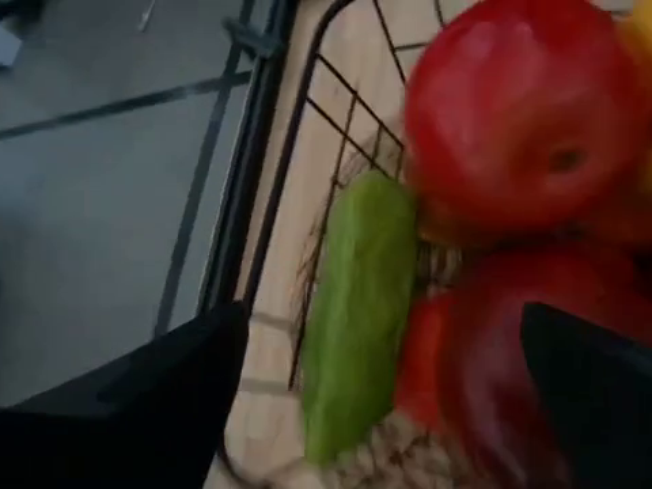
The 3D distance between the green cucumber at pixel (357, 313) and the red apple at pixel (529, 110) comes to 79 mm.
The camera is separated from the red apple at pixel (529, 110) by 114 mm.
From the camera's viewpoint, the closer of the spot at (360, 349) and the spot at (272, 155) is the spot at (360, 349).
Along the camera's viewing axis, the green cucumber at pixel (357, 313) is 146 mm out.
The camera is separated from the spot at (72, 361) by 1776 mm.
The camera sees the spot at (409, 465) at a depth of 242 mm.
